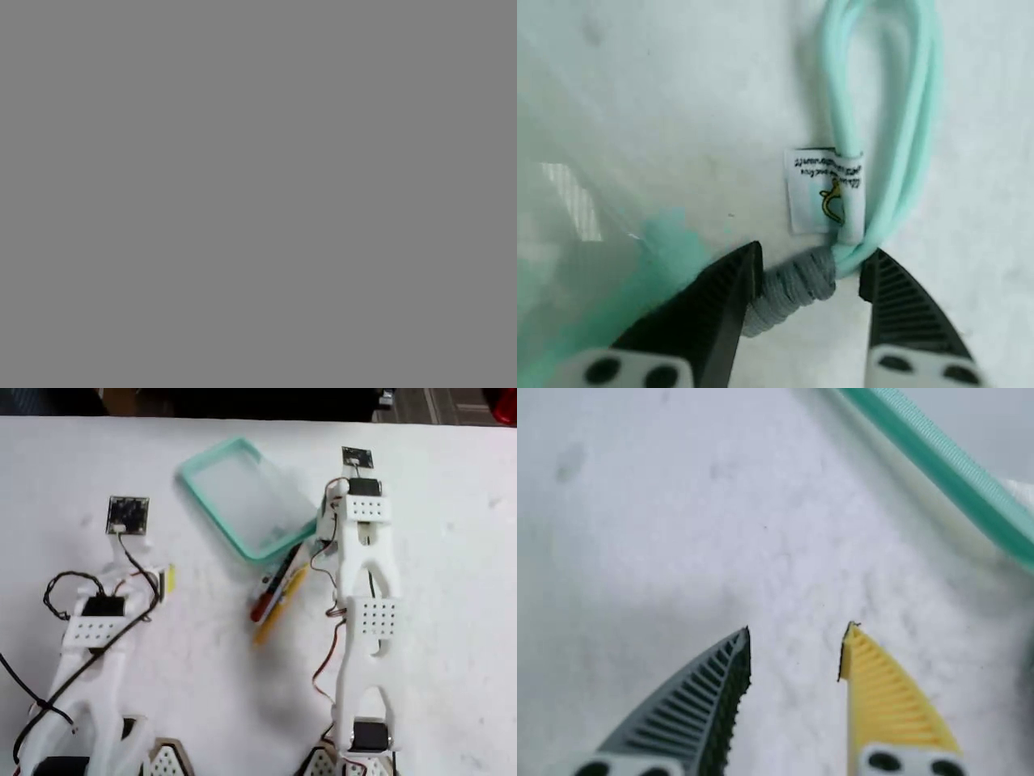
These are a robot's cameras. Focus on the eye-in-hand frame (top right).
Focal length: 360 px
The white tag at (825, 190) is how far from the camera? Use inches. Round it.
5 in
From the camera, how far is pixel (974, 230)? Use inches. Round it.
5 in
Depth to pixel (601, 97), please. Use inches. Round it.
5 in
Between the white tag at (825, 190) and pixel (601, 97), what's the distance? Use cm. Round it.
9 cm
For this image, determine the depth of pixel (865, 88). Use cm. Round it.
13 cm
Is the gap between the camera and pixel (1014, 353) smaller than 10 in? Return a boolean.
true
